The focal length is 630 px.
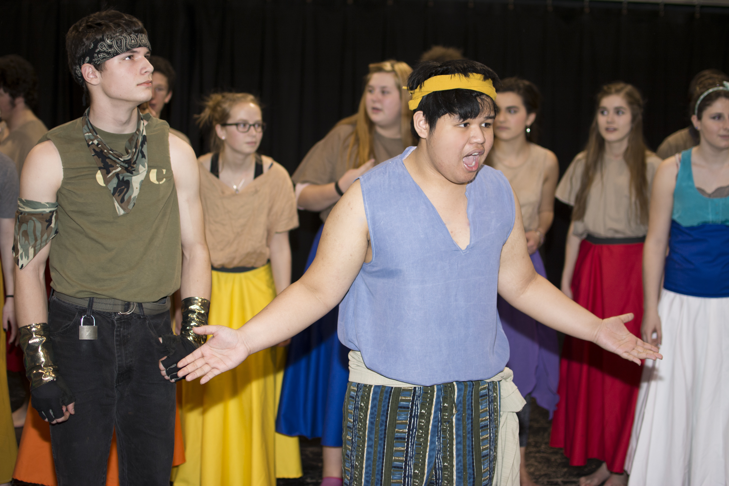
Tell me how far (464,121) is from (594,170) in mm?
1920

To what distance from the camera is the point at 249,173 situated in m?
2.92

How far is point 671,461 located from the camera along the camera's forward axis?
103 inches

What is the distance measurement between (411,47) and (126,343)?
3.95m

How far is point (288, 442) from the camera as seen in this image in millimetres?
3041

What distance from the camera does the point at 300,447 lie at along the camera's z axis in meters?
3.45

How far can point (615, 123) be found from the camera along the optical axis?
315 cm

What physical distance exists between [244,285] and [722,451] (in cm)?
210

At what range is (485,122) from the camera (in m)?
1.61

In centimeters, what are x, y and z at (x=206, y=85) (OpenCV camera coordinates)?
(-125, -125, 500)

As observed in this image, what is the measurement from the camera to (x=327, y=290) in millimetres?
1625

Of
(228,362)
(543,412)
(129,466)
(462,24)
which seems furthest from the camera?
(462,24)

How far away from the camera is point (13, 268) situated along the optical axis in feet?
6.76

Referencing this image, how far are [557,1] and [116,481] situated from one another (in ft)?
15.6

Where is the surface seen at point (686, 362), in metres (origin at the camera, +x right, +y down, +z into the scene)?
(1.35, 0.50, 2.65)

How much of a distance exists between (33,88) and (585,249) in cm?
325

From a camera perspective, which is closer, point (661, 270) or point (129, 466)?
point (129, 466)

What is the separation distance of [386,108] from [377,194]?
1.32m

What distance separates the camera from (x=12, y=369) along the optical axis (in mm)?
3590

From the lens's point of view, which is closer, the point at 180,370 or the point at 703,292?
the point at 180,370

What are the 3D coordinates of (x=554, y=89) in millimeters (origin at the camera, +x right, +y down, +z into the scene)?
(1626, -1315, 5418)

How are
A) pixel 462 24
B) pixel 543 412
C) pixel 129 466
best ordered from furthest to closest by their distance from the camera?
pixel 462 24
pixel 543 412
pixel 129 466
